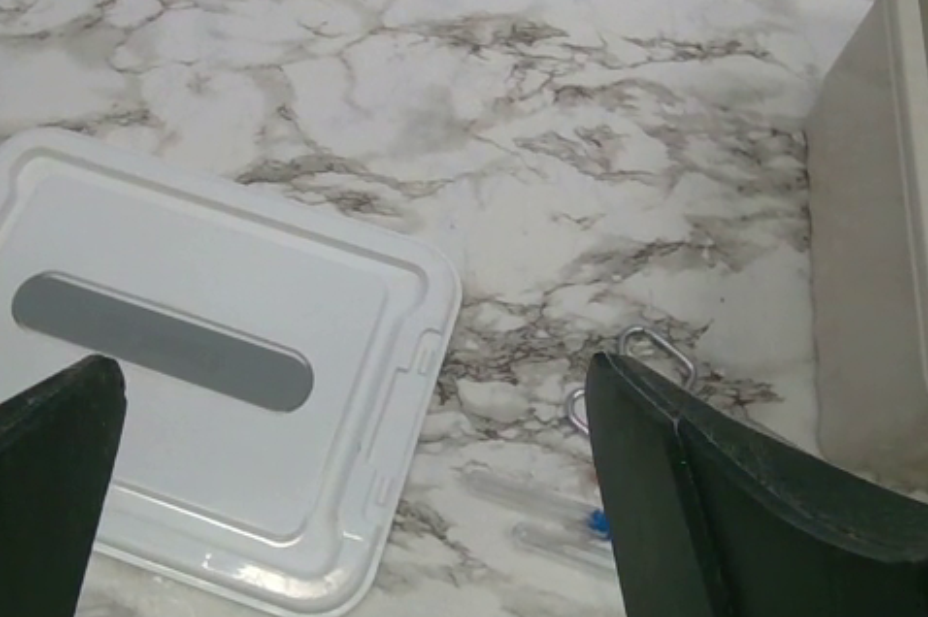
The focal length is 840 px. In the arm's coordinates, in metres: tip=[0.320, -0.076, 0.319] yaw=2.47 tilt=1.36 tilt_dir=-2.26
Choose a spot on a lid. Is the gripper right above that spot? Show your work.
Lid: at (268, 307)
Spot straight below the gripper: (342, 589)
Offset right in the image ≈ -0.044 m
Offset up in the image ≈ 0.145 m
Image right, in the arm's axes = (cos(yaw), sin(yaw)) = (cos(2.47), sin(2.47)) = (-0.783, 0.622)
Image up, in the arm's axes = (-sin(yaw), cos(yaw)) = (-0.622, -0.783)
Move = offset right * image right + offset up * image up = -0.044 * (-0.783, 0.622) + 0.145 * (-0.622, -0.783) = (-0.056, -0.141) m
Target = tip + move = (0.320, -0.076) + (-0.056, -0.141) = (0.264, -0.217) m
Distance to move = sqrt((-0.056)^2 + (-0.141)^2) = 0.152 m
Lined up (within 0.02 m)? 0.152 >= 0.02, so no
